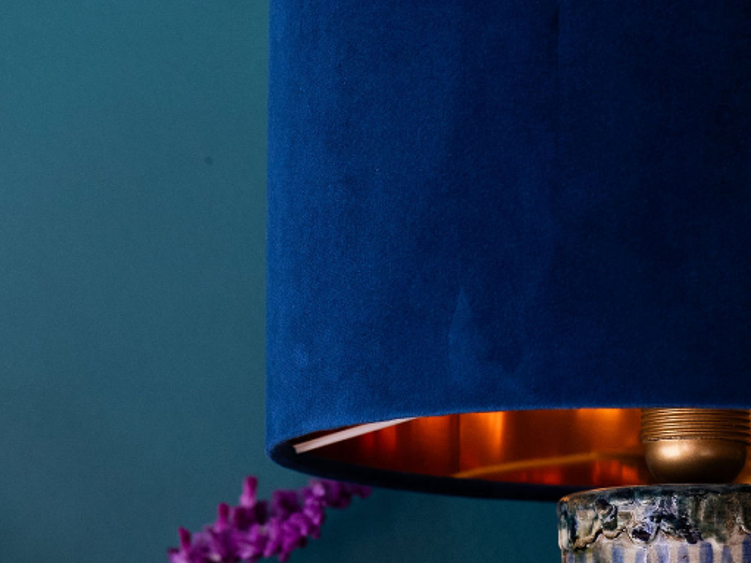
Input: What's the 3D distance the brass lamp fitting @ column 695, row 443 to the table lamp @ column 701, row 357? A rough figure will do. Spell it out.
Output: thirteen centimetres
